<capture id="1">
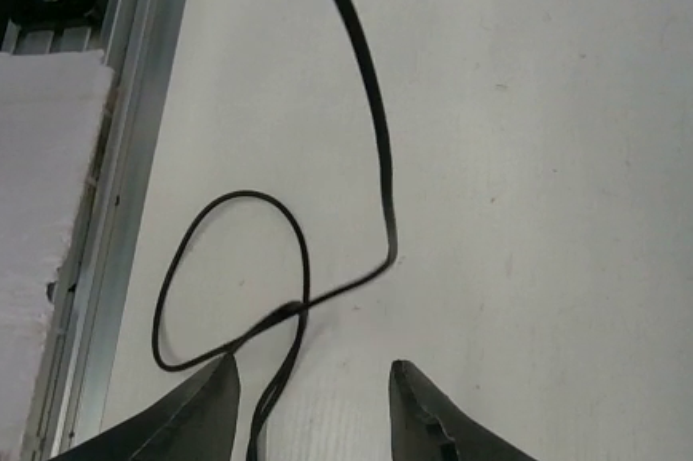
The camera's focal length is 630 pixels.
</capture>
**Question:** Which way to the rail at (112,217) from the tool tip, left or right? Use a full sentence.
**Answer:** Relative to the end effector, the rail at (112,217) falls on the left.

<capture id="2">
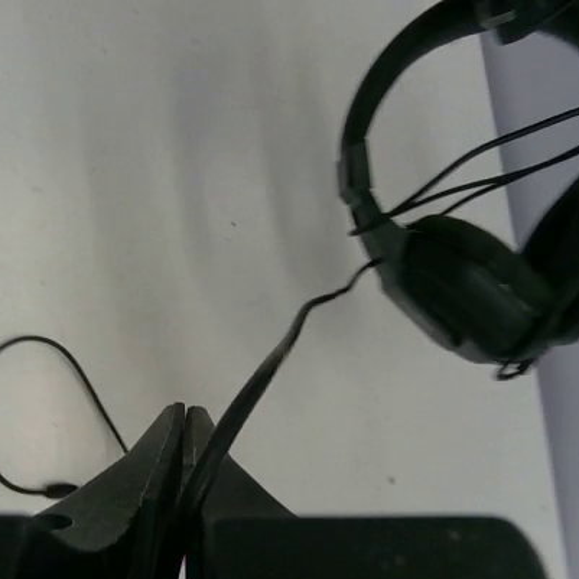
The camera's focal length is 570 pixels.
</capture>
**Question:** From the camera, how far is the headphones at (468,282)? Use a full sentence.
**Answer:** The headphones at (468,282) have a depth from the camera of 10.9 in.

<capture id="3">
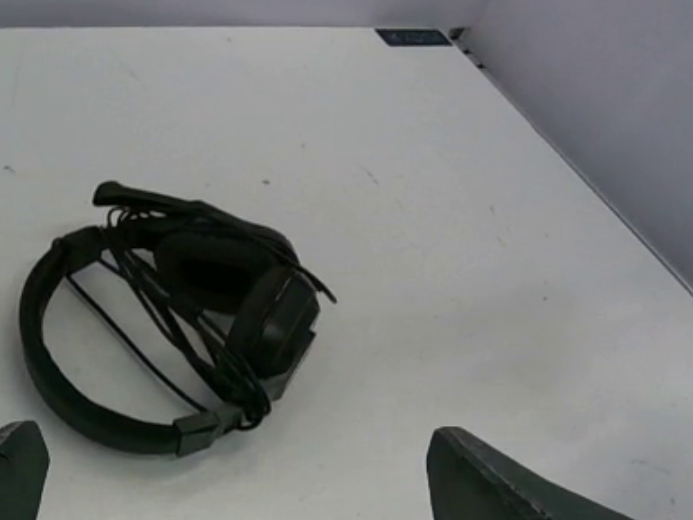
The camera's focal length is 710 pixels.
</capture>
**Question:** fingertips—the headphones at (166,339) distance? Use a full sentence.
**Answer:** The Euclidean distance from the gripper fingertips to the headphones at (166,339) is 12.9 in.

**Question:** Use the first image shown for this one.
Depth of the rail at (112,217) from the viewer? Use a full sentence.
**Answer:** Relative to the camera, the rail at (112,217) sits at a depth of 14.9 in.

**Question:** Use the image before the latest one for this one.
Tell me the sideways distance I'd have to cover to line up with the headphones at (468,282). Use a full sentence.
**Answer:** The arm's lateral step to align the jaws with the headphones at (468,282) is 5.3 in right.

